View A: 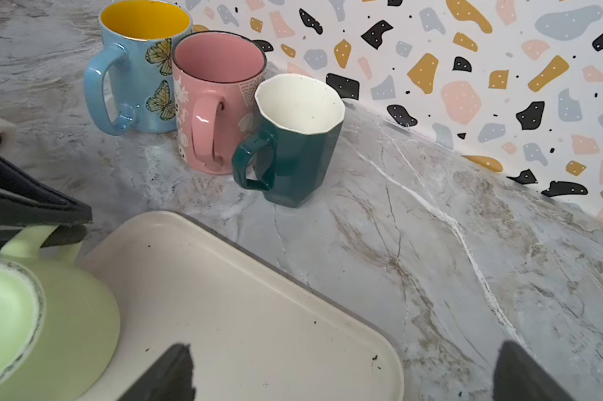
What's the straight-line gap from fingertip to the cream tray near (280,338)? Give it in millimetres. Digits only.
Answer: 238
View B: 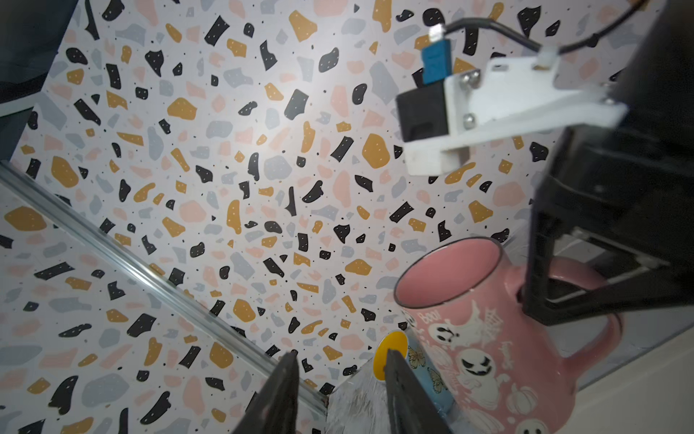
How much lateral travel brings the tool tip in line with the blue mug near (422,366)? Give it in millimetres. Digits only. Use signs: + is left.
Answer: -129
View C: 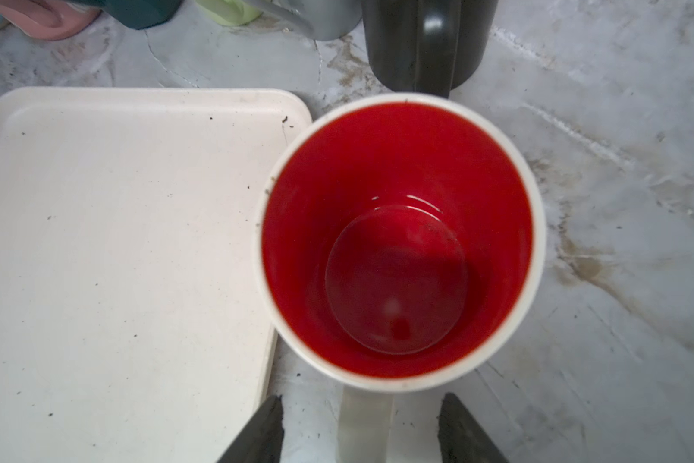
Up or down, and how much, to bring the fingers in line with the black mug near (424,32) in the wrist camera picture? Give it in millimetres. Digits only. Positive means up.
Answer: +106
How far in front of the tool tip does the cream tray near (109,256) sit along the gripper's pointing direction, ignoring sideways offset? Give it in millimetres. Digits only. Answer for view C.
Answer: 103
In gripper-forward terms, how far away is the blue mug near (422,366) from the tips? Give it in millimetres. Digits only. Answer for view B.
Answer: 187
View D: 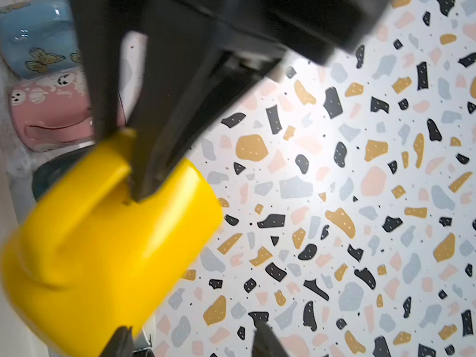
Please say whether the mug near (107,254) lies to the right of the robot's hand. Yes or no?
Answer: no
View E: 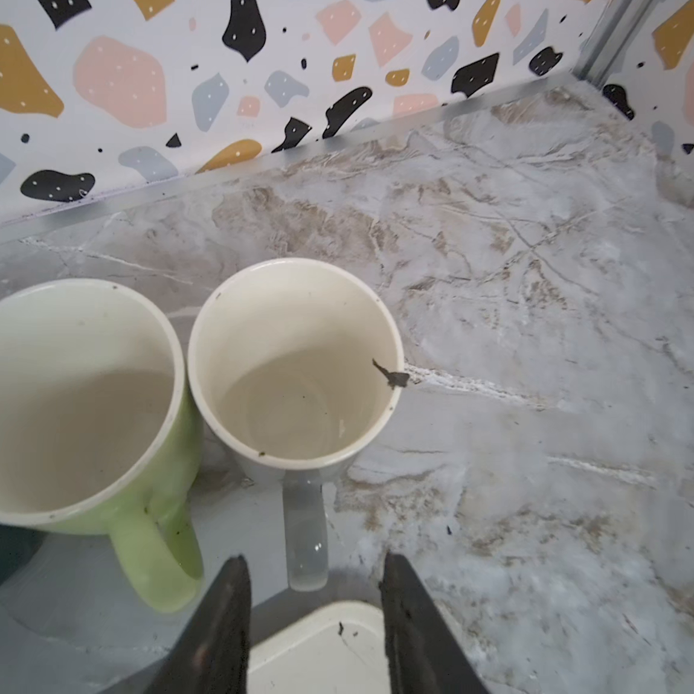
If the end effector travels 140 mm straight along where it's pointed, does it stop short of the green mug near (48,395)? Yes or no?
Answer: no
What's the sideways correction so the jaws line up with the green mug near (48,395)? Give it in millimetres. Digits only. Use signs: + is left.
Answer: +112
